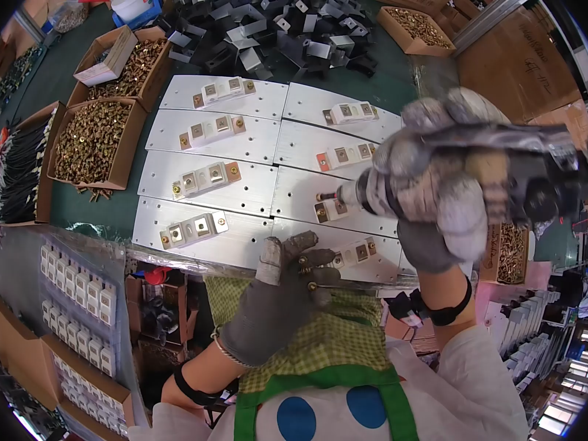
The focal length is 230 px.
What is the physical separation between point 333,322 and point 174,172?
300 millimetres

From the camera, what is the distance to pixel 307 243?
247mm

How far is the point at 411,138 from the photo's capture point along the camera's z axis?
97mm

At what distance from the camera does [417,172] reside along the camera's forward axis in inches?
3.79

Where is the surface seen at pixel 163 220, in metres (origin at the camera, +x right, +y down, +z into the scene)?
(-0.171, 0.000, 0.261)

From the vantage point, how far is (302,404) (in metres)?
0.17

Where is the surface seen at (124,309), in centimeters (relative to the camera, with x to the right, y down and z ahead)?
(-28.4, 15.0, 27.8)

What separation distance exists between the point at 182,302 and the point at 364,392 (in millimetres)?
692

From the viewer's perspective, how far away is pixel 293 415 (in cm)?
15.3

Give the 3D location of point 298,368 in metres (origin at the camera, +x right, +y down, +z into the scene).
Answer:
(0.006, 0.176, 0.227)

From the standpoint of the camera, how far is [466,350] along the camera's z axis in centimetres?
17.5

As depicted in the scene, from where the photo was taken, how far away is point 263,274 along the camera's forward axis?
19.1cm

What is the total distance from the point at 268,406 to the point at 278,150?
11.93 inches

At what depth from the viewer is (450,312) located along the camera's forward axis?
0.21m

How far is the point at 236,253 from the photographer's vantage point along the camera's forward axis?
10.75 inches
